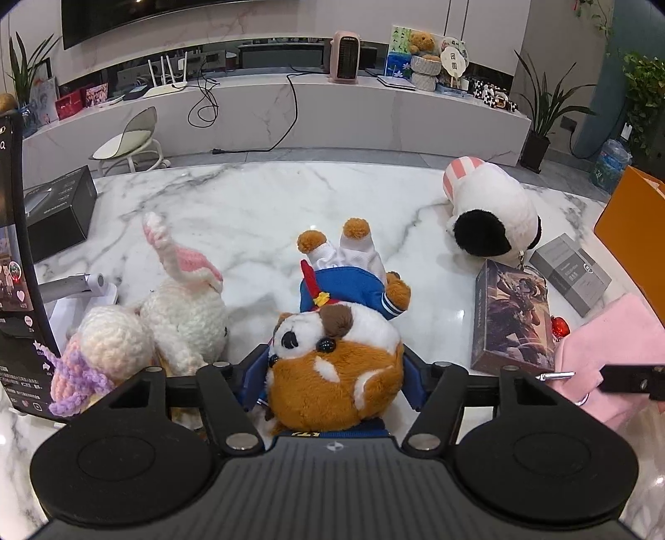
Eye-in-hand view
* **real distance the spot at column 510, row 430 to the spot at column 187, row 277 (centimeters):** 14.7
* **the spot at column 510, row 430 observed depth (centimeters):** 5.7
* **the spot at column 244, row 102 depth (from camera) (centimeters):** 108.7
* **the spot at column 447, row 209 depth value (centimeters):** 30.7
